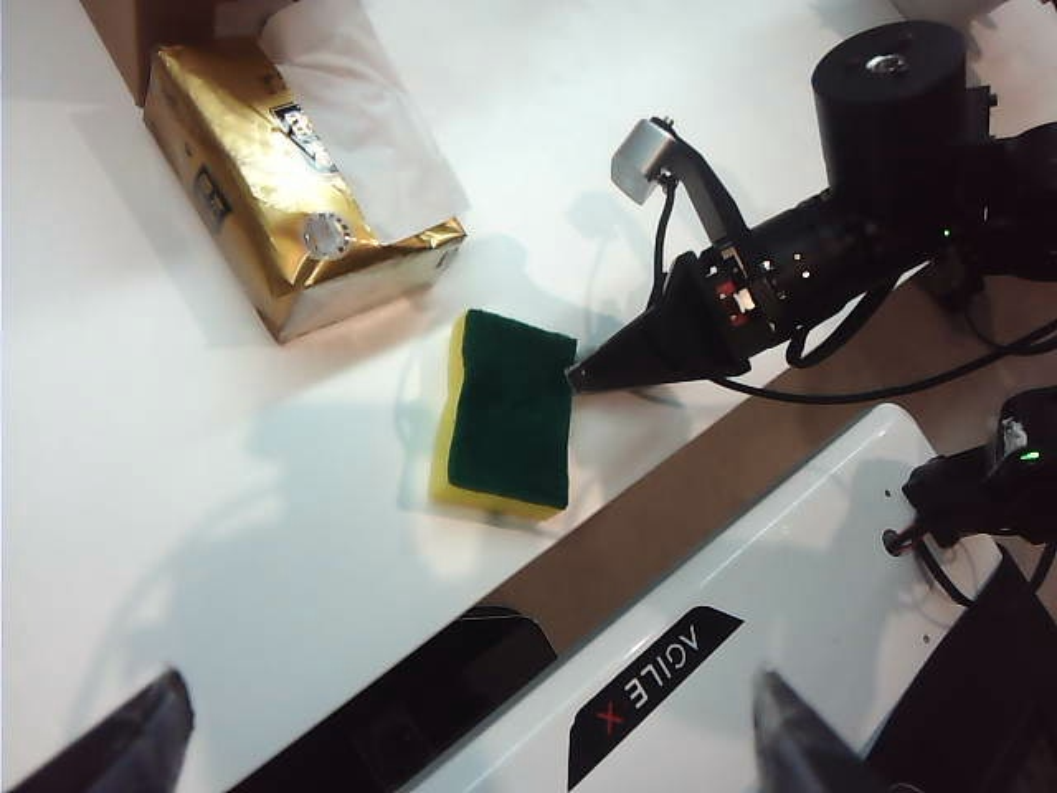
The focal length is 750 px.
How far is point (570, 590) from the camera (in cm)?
123.8
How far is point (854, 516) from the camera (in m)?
0.544
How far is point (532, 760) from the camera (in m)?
0.378
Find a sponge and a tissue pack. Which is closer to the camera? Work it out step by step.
Sponge: pixel (509, 413), depth: about 40.4 cm
Tissue pack: pixel (299, 200), depth: about 34.9 cm
Compare the depths: 34.9 < 40.4
Closer to the camera: tissue pack
